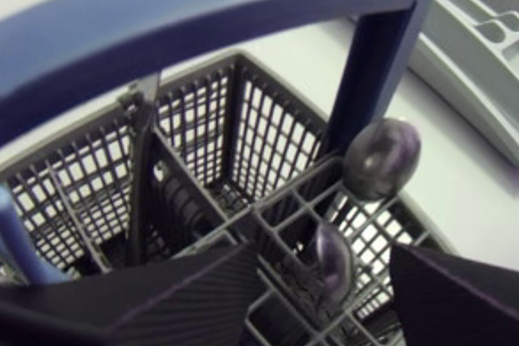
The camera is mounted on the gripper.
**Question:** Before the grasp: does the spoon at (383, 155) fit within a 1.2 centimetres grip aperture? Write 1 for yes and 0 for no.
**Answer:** 0

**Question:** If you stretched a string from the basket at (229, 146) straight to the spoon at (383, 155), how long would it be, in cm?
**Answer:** 11.8 centimetres.

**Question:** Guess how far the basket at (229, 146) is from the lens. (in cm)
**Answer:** 23.3 centimetres.

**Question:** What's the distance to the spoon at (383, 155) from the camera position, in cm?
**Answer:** 14.3 centimetres.

